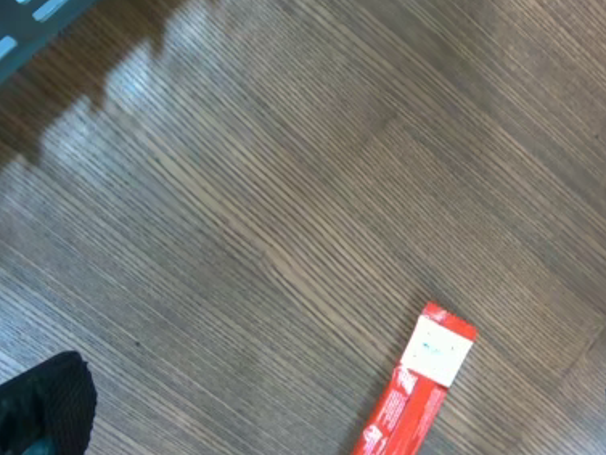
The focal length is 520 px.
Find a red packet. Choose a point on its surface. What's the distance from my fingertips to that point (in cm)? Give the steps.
Where the fingertips would meet: at (349, 381), depth: about 9.5 cm
Red packet: at (402, 418), depth: about 25.2 cm
Forward = object depth - fingertip depth = 25.2 - 9.5 = 15.7 cm
Right of the fingertips: about 2.4 cm
Down from the fingertips: about 7.4 cm
Distance = sqrt(forward^2 + right^2 + down^2) = sqrt(15.7^2 + 2.4^2 + 7.4^2) = 17.5 cm
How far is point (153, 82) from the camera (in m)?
0.240
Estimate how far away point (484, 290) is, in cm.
27.1
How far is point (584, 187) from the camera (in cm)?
28.7
